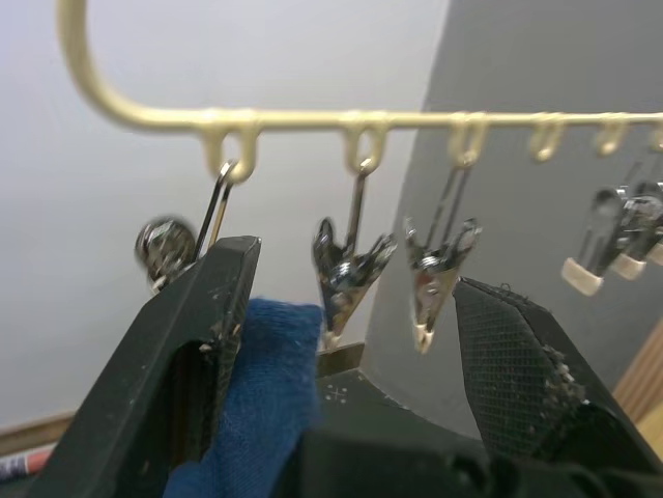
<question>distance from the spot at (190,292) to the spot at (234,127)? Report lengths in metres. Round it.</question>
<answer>0.07 m</answer>
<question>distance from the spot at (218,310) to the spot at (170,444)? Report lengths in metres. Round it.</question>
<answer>0.02 m</answer>
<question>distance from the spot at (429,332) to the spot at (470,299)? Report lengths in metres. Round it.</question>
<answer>0.07 m</answer>
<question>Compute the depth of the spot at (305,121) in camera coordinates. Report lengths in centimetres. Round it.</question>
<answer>15 cm</answer>
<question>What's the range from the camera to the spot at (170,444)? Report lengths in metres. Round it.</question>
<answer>0.06 m</answer>
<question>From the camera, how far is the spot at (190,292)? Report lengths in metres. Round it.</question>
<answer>0.07 m</answer>
